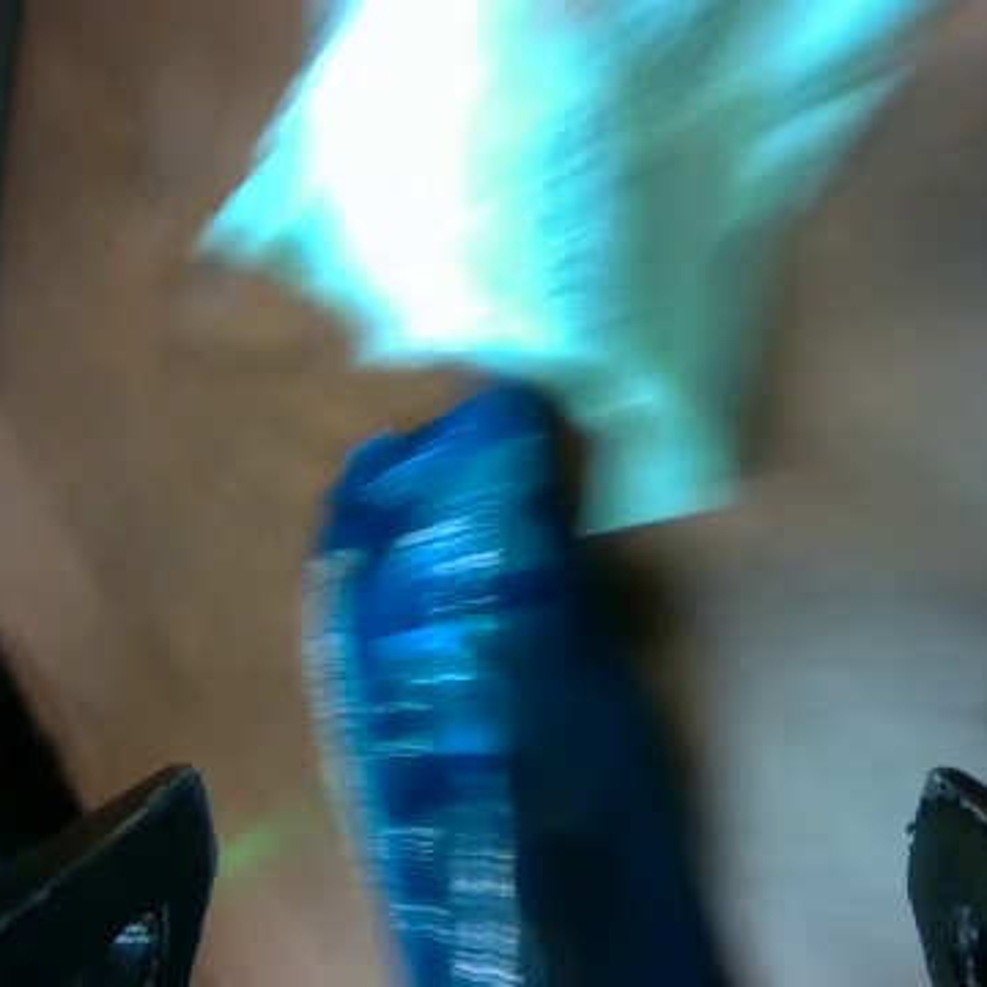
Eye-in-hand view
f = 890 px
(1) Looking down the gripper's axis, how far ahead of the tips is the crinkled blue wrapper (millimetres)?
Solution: 18 millimetres.
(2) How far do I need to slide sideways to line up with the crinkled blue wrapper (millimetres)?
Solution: Left 8 millimetres.
